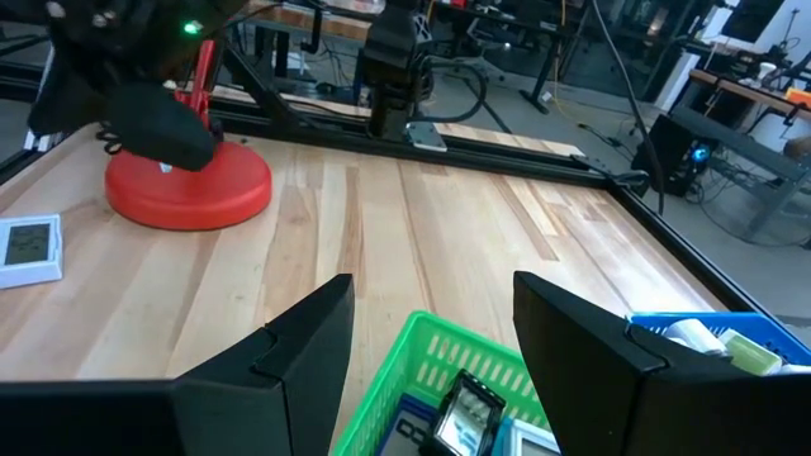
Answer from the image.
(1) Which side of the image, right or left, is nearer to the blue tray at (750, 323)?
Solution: right
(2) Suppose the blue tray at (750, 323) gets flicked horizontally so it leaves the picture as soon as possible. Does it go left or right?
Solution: right
